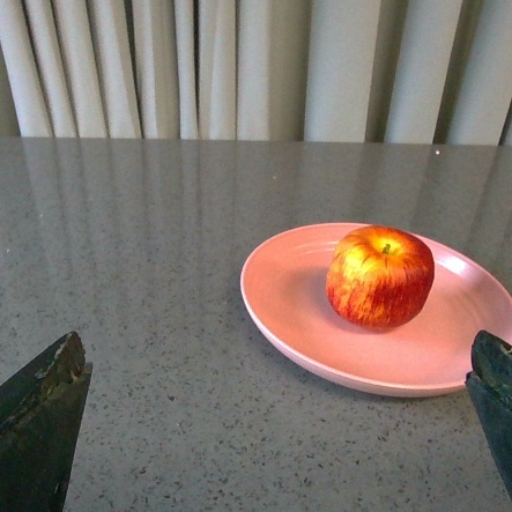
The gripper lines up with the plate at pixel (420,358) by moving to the right.
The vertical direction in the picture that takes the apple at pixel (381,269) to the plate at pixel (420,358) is down.
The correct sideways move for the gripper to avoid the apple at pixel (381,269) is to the left.
